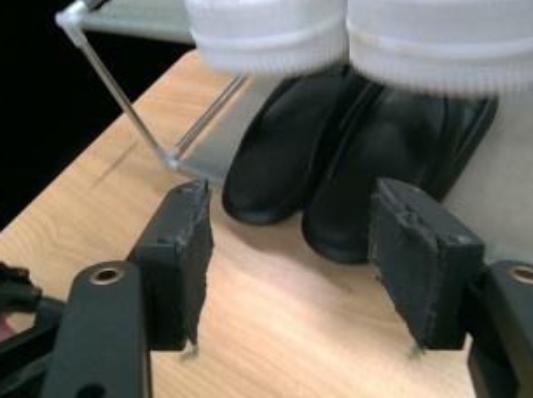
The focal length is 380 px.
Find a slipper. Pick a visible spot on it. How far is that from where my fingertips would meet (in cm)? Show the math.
Where the fingertips would meet: pixel (291, 210), depth ≈ 11.2 cm
Slipper: pixel (415, 133), depth ≈ 34.1 cm
Forward = object depth - fingertip depth = 34.1 - 11.2 = 22.9 cm
Right of the fingertips ≈ 12.9 cm
Down from the fingertips ≈ -5.6 cm
Total distance = sqrt(forward^2 + right^2 + down^2) = sqrt(22.9^2 + 12.9^2 + (-5.6)^2) = 26.9 cm
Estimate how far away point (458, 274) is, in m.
0.070
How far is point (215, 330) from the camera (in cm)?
32.7
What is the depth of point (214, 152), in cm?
45.7
